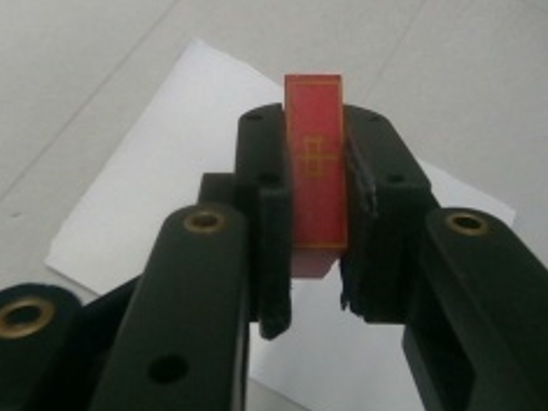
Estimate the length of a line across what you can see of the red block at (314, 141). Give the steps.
Actual size ≈ 3.8 cm
Endpoints: (313, 74), (318, 250)
Size in pixels = √((318 - 313)² + (250 - 74)²) = 176 px
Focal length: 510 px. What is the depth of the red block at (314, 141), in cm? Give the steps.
Distance from the camera = focal length · actual size / size in pixels = 510 · 3.8 / 176 = 11.0 cm
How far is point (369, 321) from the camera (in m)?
0.09
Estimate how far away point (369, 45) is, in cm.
21.9
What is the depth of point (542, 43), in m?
0.23
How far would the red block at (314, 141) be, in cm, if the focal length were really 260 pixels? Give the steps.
Distance from the camera = focal length · actual size / size in pixels = 260 · 3.8 / 176 = 5.6 cm
